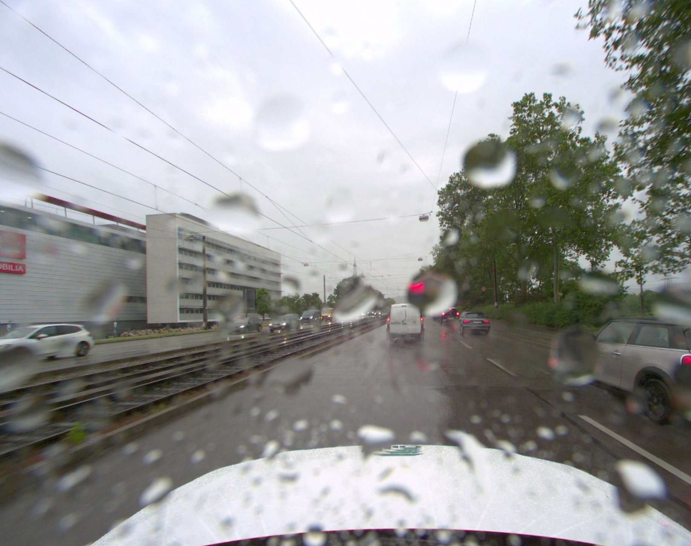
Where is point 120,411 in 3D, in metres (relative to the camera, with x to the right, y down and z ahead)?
(-4.39, 2.74, 7.59)

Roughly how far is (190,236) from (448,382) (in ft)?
82.8

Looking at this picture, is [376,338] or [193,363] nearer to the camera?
[193,363]

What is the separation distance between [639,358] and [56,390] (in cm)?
1298

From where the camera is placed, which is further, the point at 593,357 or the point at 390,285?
the point at 390,285

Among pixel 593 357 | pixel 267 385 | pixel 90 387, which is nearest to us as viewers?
pixel 593 357

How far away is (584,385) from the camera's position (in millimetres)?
6169

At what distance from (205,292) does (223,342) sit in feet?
92.7

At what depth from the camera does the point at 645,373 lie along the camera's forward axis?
178 inches

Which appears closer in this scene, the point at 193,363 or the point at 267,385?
the point at 267,385

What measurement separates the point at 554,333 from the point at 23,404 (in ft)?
70.2

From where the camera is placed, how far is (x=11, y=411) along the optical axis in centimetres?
778

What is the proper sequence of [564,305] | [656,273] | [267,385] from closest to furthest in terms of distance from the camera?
1. [267,385]
2. [656,273]
3. [564,305]

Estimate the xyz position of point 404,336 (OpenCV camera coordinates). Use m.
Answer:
(2.64, 2.75, 15.60)

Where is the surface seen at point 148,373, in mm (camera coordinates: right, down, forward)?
(-5828, 3036, 11530)

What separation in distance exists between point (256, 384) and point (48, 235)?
9128 centimetres

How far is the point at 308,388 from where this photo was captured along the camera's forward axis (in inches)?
281

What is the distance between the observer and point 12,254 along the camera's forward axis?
72875 millimetres

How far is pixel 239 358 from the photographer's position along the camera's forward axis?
1480 centimetres

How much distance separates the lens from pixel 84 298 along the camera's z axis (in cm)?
8550

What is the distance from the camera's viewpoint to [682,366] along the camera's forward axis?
3.89 meters

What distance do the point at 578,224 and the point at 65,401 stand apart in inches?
1148

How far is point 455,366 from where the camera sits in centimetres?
926
